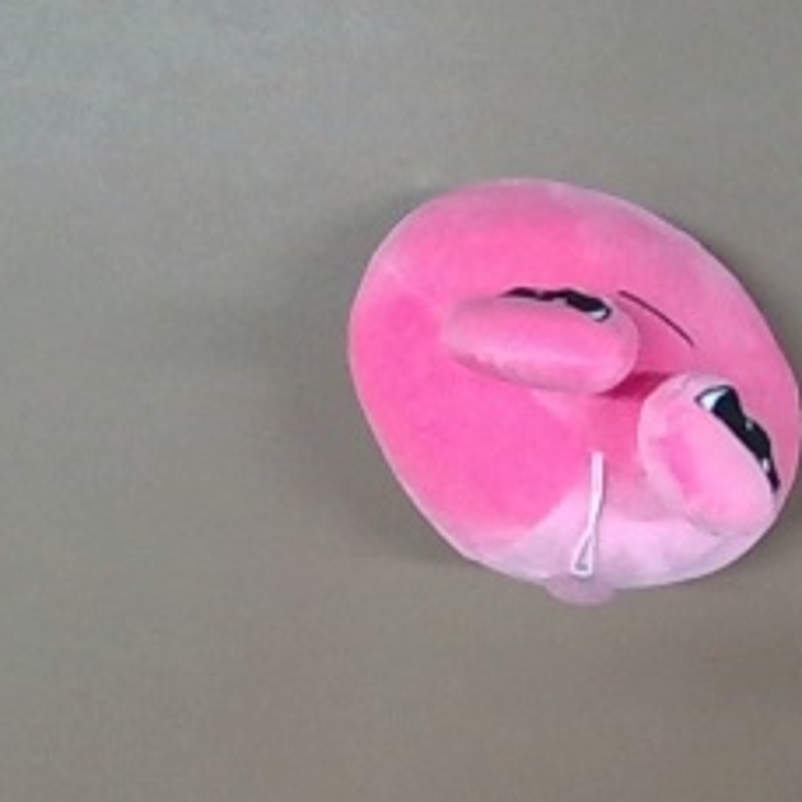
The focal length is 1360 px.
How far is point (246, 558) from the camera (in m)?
0.621
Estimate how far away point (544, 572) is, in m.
0.513
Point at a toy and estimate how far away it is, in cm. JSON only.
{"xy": [579, 397], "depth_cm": 45.4}
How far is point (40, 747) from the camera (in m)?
0.655
